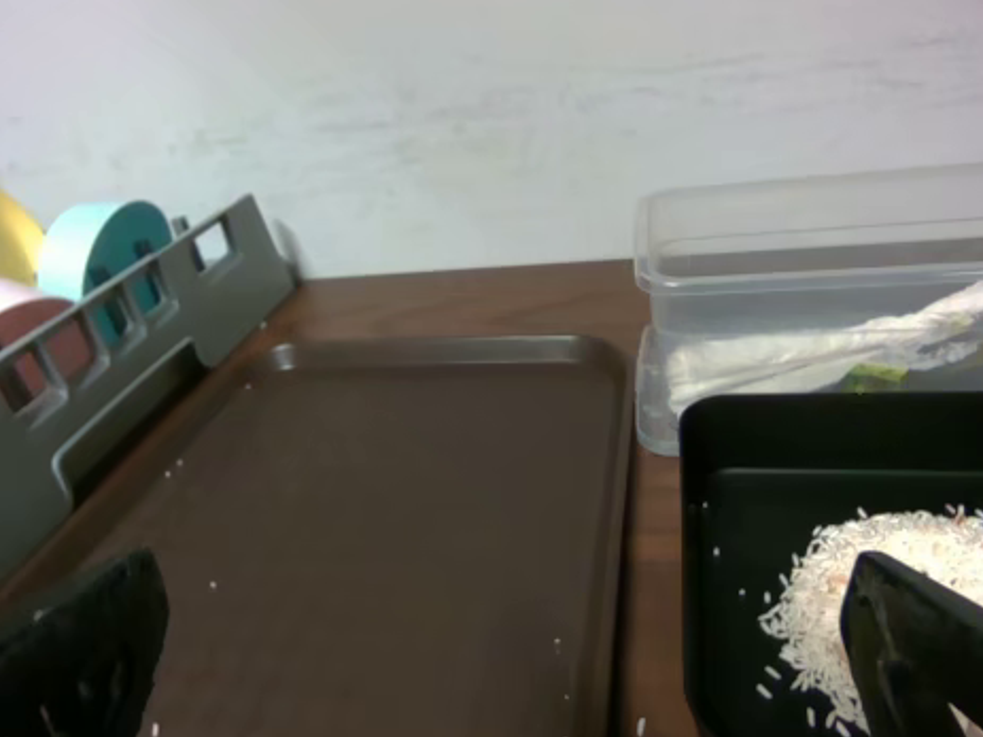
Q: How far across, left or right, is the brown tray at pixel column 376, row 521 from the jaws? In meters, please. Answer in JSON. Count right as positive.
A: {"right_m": -0.064}
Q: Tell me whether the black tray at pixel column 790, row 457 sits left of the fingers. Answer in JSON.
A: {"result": false}
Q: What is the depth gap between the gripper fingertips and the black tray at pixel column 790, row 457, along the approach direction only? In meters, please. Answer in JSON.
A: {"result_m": 0.224}
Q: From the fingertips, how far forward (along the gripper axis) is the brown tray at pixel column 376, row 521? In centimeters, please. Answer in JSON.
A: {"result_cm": 22.4}
